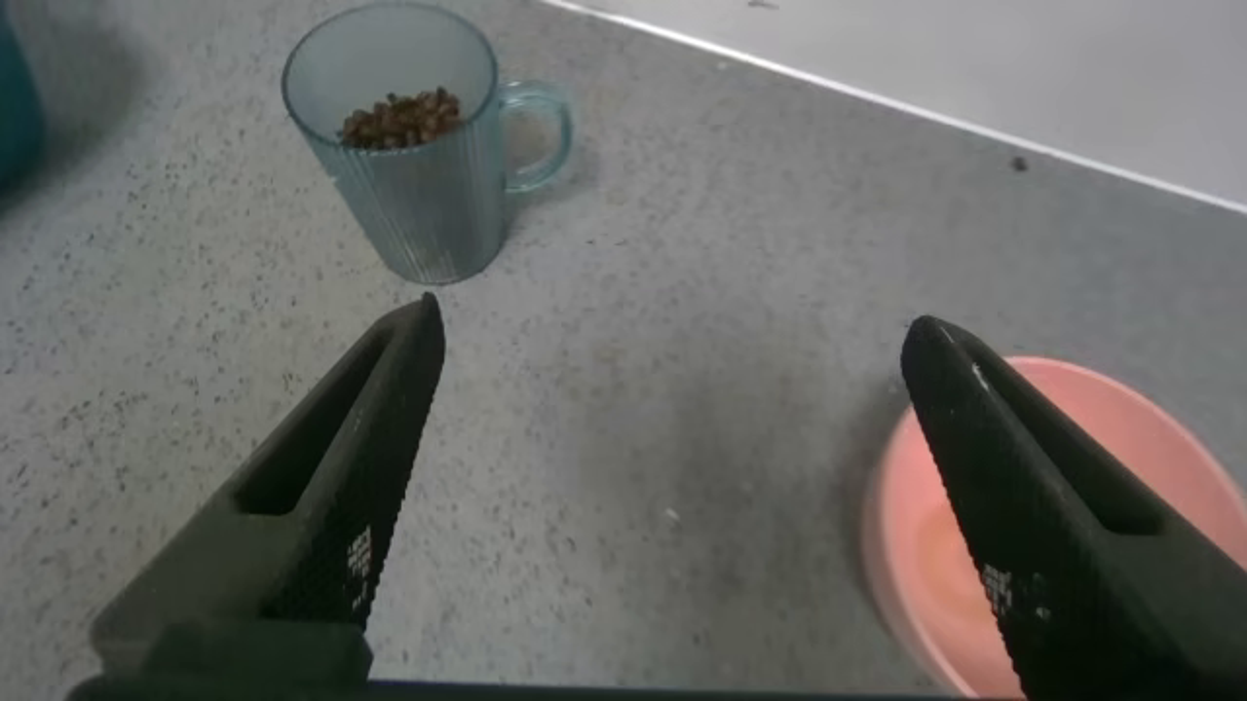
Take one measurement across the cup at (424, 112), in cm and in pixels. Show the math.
Actual size ≈ 9.3 cm
Opposite edges: (351, 208), (484, 35)
Size in the image = sqrt((484 - 351)^2 + (208 - 35)^2) = 218 px
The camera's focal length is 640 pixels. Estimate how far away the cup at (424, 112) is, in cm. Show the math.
Distance from the camera = focal length * actual size / size in the image = 640 * 9.3 / 218 = 27.3 cm
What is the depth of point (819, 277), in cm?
35.7
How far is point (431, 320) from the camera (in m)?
0.117
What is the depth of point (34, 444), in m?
0.288
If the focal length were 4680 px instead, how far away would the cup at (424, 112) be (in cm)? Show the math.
Distance from the camera = focal length * actual size / size in the image = 4680 * 9.3 / 218 = 199.7 cm
